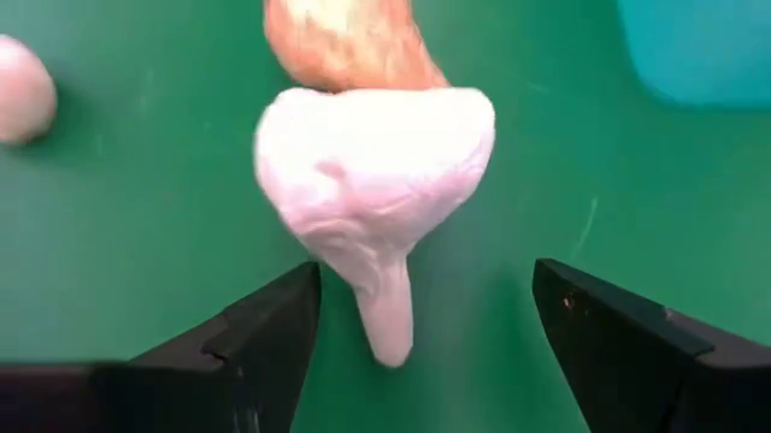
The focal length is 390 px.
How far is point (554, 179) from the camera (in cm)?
13.6
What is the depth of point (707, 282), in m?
0.129
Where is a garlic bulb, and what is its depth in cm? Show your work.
Pixel: (28, 92)
Opposite edges: (28, 49), (28, 141)
Size in pixels = 141 − 49 = 92 px
Real size ≈ 2.7 cm
Distance = focal length × real size ÷ size in pixels = 390 × 2.7 ÷ 92 = 11.4 cm
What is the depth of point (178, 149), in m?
0.130
